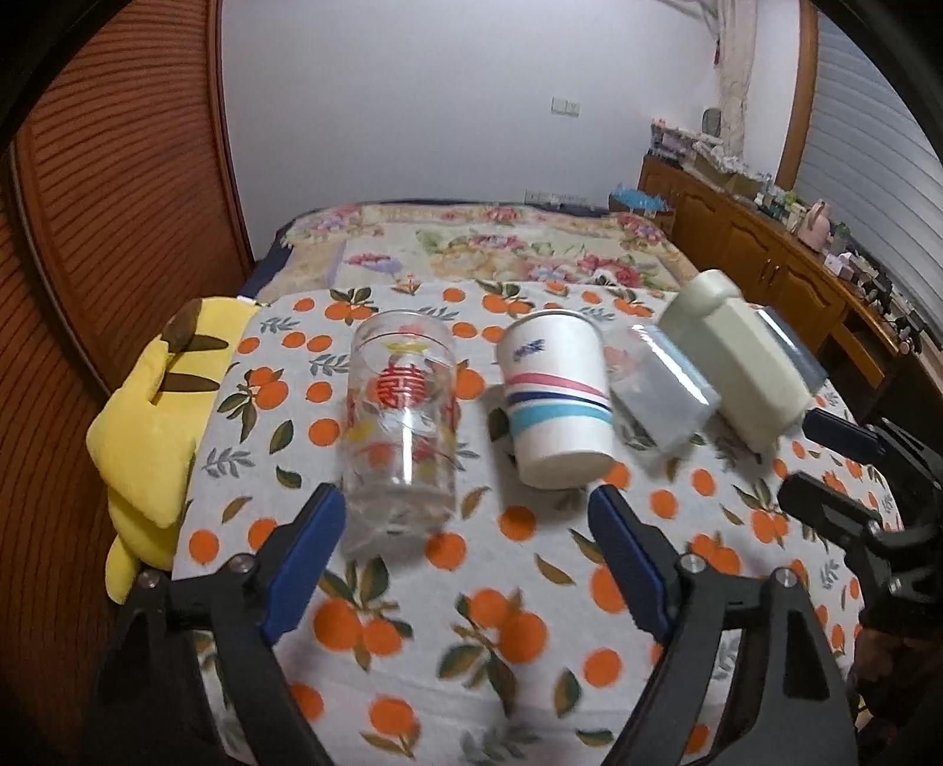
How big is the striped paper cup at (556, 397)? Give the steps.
True size ≈ 9.9 cm
Opposite edges: (544, 311), (569, 487)
Apparent size = √((569 − 544)² + (487 − 311)²) = 178 px
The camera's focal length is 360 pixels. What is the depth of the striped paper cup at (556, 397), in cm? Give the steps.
Depth = focal length × true size / apparent size = 360 × 9.9 / 178 = 20.0 cm
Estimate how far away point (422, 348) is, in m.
0.18
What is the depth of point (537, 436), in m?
0.17
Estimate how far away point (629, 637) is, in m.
0.14
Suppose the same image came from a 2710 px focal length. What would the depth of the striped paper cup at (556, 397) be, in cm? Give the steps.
Depth = focal length × true size / apparent size = 2710 × 9.9 / 178 = 150.7 cm
